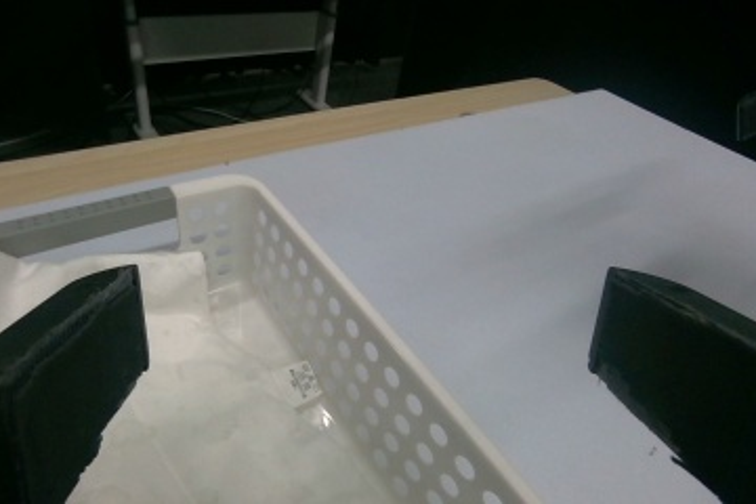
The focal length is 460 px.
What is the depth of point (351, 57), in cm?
235.9
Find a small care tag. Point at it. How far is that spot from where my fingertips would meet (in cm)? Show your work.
Where the fingertips would meet: at (366, 282), depth: about 11.4 cm
Small care tag: at (295, 376), depth: about 23.9 cm
Forward = object depth - fingertip depth = 23.9 - 11.4 = 12.5 cm
Right of the fingertips: about -2.7 cm
Down from the fingertips: about 5.8 cm
Total distance = sqrt(forward^2 + right^2 + down^2) = sqrt(12.5^2 + (-2.7)^2 + 5.8^2) = 14.0 cm
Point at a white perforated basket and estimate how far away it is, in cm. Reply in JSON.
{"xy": [437, 463], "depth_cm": 17.5}
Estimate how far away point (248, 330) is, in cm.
26.8
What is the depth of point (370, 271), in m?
0.321
